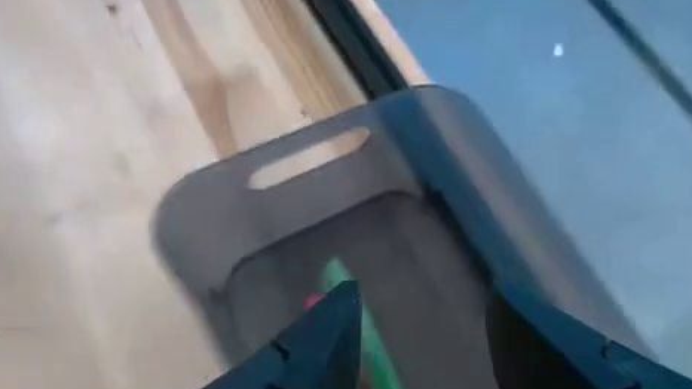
Let me know the depth of the bin at pixel (x=346, y=158).
A. 16.2cm
B. 27.9cm
-> B
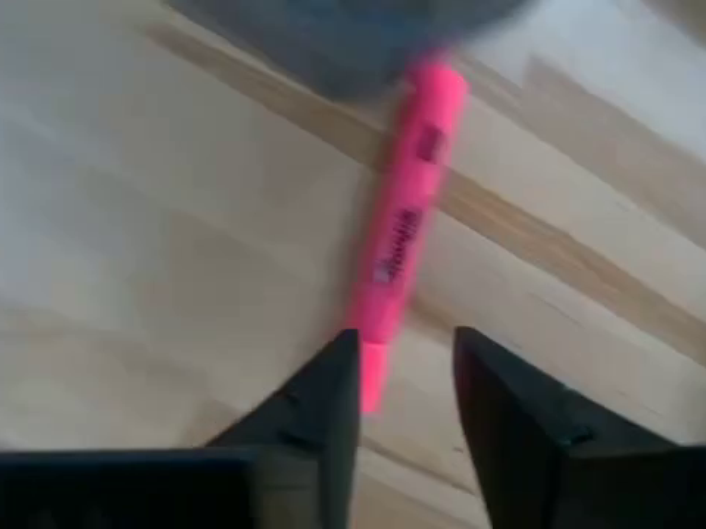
Let me know the depth of the spot at pixel (x=346, y=30).
A. 26.8cm
B. 16.3cm
-> B
